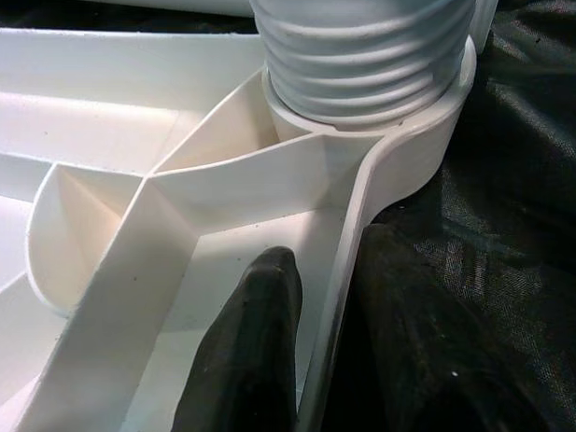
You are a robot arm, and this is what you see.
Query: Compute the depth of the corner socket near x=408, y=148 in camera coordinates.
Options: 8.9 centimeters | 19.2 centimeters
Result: 8.9 centimeters
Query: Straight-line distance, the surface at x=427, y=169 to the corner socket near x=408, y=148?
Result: 1.6 centimeters.
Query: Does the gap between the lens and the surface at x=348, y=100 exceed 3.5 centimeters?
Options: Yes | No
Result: Yes
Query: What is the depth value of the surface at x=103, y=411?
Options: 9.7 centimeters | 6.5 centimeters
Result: 9.7 centimeters
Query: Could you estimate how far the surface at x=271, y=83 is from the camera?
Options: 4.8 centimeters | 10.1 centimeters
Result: 10.1 centimeters
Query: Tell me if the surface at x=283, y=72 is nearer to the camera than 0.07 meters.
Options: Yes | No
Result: No
